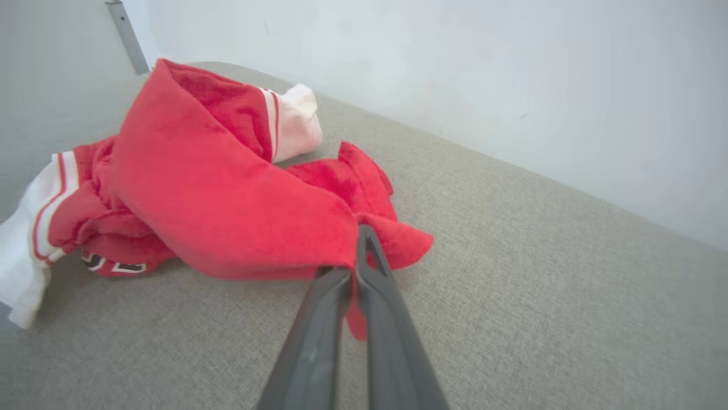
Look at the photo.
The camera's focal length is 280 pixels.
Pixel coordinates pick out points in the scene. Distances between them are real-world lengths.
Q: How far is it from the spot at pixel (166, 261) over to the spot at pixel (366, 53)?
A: Approximately 47.5 cm
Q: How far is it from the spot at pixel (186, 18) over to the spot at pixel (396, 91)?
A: Approximately 66.6 cm
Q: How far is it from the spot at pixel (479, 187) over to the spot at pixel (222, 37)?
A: Approximately 76.6 cm
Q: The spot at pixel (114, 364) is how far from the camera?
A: Approximately 15.1 cm
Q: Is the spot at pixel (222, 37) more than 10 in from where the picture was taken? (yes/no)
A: Yes
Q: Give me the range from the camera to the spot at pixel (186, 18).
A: Approximately 75.0 cm
